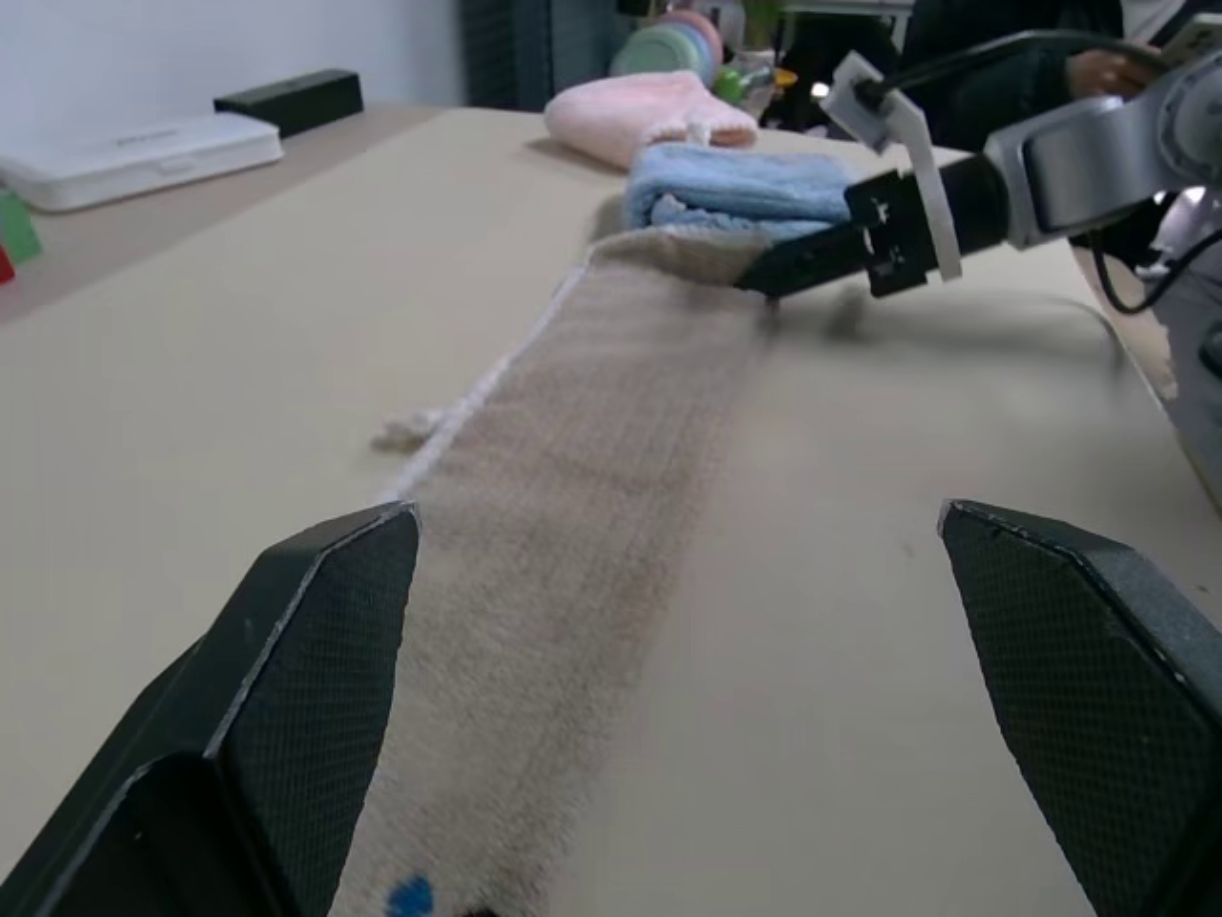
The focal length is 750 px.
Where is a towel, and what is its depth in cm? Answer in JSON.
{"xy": [617, 115], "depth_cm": 63.7}
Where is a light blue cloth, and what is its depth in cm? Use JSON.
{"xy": [680, 182], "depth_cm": 47.5}
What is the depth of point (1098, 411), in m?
0.339
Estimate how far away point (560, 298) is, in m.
0.421
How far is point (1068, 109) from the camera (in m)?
0.354
